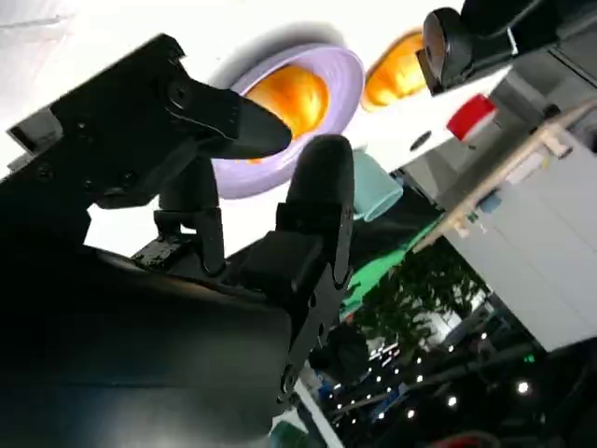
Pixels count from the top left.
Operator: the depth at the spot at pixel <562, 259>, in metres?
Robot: 2.112 metres
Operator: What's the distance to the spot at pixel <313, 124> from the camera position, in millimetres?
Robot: 329 millimetres
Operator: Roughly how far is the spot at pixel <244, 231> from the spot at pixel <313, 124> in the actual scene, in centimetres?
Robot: 27.2 centimetres
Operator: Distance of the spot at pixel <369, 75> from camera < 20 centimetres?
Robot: No
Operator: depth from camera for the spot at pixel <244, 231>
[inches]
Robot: 22.2 inches
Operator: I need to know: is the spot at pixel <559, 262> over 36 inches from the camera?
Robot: Yes
